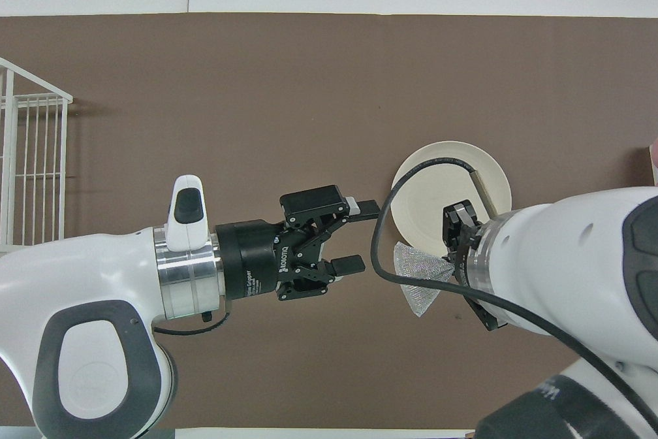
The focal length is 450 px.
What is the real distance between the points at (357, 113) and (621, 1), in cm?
58.7
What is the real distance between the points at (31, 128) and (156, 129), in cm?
24.3
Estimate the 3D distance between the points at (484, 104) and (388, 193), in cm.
26.2
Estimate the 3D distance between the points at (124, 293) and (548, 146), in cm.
76.9
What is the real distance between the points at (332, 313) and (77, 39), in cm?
74.2
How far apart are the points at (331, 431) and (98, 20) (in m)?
0.928
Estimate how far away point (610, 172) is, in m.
0.868
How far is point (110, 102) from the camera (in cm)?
88.2
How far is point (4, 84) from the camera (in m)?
0.729
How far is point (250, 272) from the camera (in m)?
0.416
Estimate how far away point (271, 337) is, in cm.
82.8
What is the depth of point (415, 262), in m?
0.491
